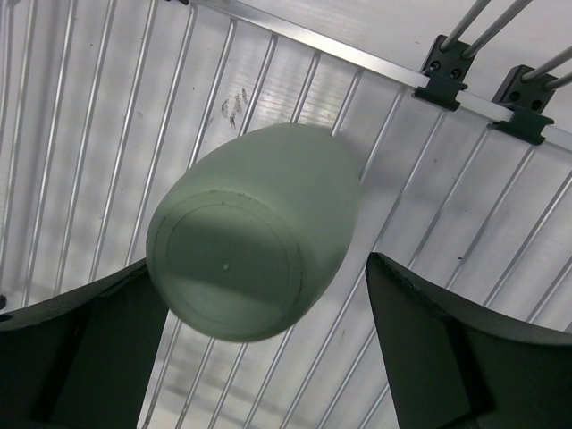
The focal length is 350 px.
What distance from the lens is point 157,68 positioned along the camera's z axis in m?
0.242

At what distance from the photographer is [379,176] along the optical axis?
232 mm

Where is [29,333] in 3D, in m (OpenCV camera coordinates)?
(-0.049, 0.022, 0.066)

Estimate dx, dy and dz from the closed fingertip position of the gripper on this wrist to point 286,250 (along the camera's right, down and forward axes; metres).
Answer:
(0.006, -0.009, -0.055)

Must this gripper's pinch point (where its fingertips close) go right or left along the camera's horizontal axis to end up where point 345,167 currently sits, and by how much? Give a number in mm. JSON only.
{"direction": "right", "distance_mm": 35}

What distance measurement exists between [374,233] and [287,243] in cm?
16.1

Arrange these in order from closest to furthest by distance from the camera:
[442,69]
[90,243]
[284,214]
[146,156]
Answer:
[284,214]
[442,69]
[146,156]
[90,243]

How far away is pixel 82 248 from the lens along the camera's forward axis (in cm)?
29.3

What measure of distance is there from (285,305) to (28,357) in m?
0.059

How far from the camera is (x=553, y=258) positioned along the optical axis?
0.225 metres

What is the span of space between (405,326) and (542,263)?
18.1 cm

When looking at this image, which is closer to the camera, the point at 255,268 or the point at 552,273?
the point at 255,268

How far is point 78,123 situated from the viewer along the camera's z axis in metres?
0.264

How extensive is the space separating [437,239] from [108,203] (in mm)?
247

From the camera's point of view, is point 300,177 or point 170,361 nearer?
point 300,177

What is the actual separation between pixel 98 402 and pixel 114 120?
8.70 inches

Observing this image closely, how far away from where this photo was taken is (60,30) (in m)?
0.248

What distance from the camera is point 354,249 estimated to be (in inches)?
9.76

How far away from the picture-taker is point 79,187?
279mm

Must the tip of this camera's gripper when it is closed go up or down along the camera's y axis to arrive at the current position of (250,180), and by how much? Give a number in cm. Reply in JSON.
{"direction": "up", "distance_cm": 2.8}

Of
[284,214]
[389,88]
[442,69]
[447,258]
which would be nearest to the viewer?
[284,214]

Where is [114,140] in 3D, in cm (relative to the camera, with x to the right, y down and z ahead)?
(-12.8, -5.7, 26.2)

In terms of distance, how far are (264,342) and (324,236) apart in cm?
20.2

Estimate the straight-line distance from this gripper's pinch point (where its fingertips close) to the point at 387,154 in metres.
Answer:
0.122

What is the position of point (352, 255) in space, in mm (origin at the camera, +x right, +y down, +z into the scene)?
(48, 27, 249)

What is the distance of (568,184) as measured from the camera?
0.212 meters

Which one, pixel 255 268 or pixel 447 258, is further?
pixel 447 258
